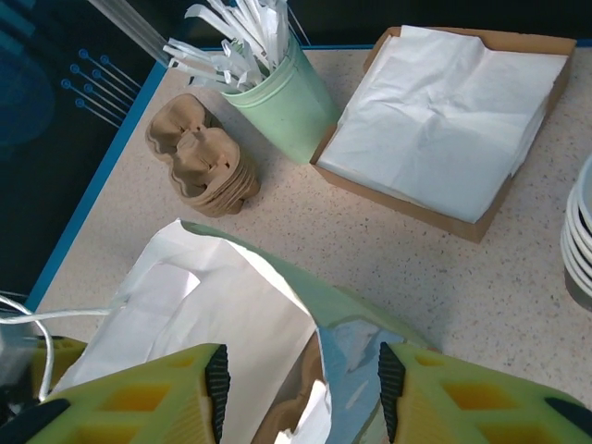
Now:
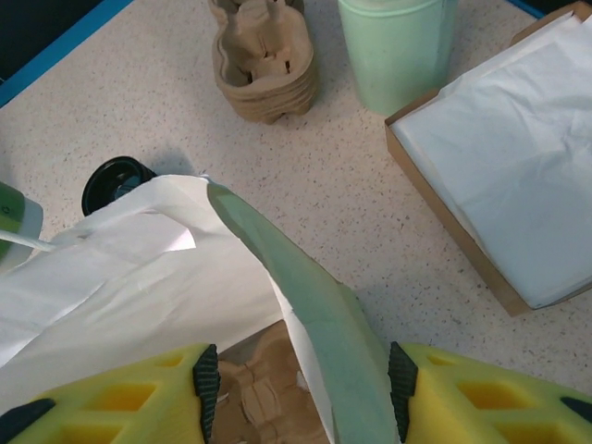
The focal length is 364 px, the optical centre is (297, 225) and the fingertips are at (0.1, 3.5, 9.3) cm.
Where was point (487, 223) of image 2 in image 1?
[414, 186]
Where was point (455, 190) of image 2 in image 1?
[381, 178]
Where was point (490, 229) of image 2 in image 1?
[419, 189]
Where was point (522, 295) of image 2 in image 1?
[464, 219]
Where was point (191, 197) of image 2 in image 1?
[180, 243]
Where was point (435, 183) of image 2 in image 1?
[365, 182]
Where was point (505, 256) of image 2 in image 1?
[438, 201]
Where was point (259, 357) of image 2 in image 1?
[308, 382]
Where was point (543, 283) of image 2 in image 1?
[474, 203]
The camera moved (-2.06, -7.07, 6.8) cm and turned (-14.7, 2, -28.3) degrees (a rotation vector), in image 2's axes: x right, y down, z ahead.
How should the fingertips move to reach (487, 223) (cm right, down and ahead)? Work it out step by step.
In image 1: (414, 186)
Lens distortion: small
Without the rotation = (414, 186) rotated by (14.7, -2, 28.3) degrees = (433, 153)
Disparity in y = 153 − 223 = -70 px
Pixels from centre = 153 − 225 = -72 px
Depth = (focal length × move down − pixels from centre × move ahead) / disparity = (364 × (-7.07) − (-72) × 6.8) / (-70) = (-2573.48 − (-489.6)) / (-70) = -2083.88 / (-70) = 29.8 cm
Right of the camera ≈ 15.8 cm
Down from the camera ≈ -0.2 cm
Offset = (right, down, depth) − fingertips = (15.8, -0.2, 29.8) − (0.1, 3.5, 9.3) = (15.7, -3.7, 20.5) cm
Would the fingertips close on that exact spot? no
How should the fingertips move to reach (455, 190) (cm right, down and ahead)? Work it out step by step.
In image 1: (381, 178)
Lens distortion: small
Without the rotation = (381, 178) rotated by (14.7, -2, 28.3) degrees = (408, 128)
Disparity in y = 128 − 190 = -62 px
Pixels from centre = 128 − 225 = -97 px
Depth = (focal length × move down − pixels from centre × move ahead) / disparity = (364 × (-7.07) − (-97) × 6.8) / (-62) = (-2573.48 − (-659.6)) / (-62) = -1913.88 / (-62) = 30.9 cm
Right of the camera = (x − centre x) × depth / focal length = (455 − 297) × 30.9 / 364 = 13.4 cm
Down from the camera = (y − centre y) × depth / focal length = (190 − 225) × 30.9 / 364 = -3.0 cm
Offset = (right, down, depth) − fingertips = (13.4, -3.0, 30.9) − (0.1, 3.5, 9.3) = (13.3, -6.5, 21.6) cm
Would the fingertips close on that exact spot? no
